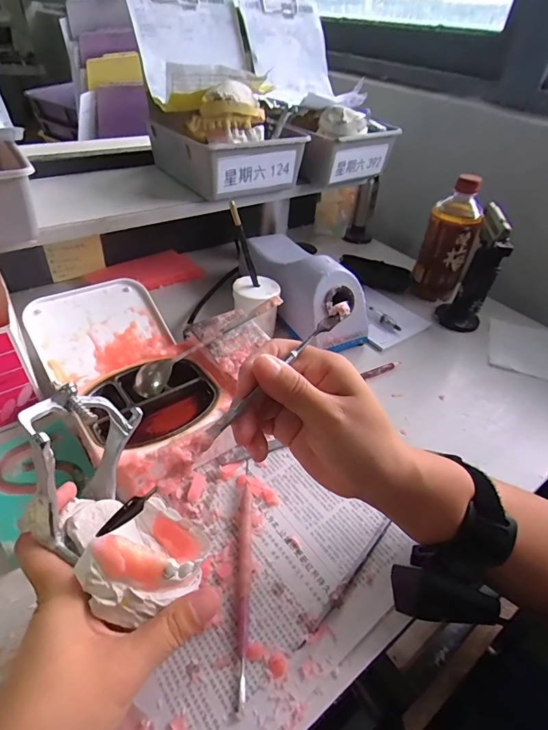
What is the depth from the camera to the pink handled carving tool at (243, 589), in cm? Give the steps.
Edges: (243, 482), (243, 708)
True size across the view ≈ 16.8 cm
Apparent size = 708 − 482 = 226 px
Focal length ≈ 400 px
Distance = focal length × true size / apparent size = 400 × 16.8 / 226 = 29.7 cm
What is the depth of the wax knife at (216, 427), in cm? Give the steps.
Edges: (102, 535), (348, 303)
True size across the view ≈ 19.2 cm
Apparent size = √((348 − 102)² + (535 − 303)²) = 338 px
Distance = focal length × true size / apparent size = 400 × 19.2 / 338 = 22.7 cm
